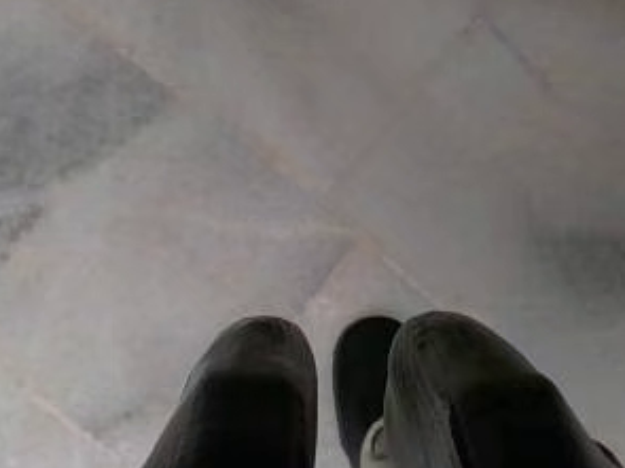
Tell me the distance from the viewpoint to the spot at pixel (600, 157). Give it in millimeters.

Somewhere near 678 mm.

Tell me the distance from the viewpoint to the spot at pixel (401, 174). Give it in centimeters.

I'd say 67.3 cm.

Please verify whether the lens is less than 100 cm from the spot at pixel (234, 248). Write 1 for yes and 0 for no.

1

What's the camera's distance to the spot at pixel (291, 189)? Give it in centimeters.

Depth: 67.1 cm.

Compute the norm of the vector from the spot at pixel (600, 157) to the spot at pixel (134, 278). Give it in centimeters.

It comes to 37.3 cm.

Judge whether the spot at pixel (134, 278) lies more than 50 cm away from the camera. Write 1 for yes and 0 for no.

1

